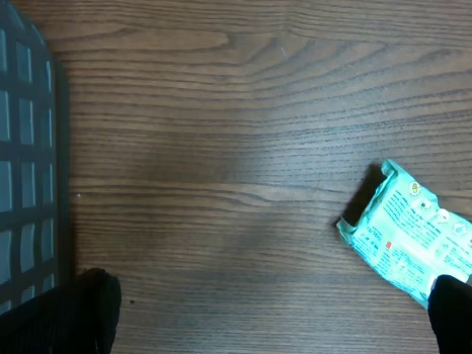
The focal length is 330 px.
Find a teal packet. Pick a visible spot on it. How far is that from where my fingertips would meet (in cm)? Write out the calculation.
Where the fingertips would meet: at (268, 289), depth ≈ 9.5 cm
Teal packet: at (413, 239), depth ≈ 25.0 cm
Forward = object depth − fingertip depth = 25.0 − 9.5 = 15.5 cm
Right of the fingertips ≈ 10.9 cm
Down from the fingertips ≈ 1.6 cm
Straight-line distance = √(forward² + right² + down²) = √(15.5² + 10.9² + 1.6²) = 19.0 cm
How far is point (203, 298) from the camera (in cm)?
26.6
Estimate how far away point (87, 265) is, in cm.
26.1
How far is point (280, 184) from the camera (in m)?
0.27
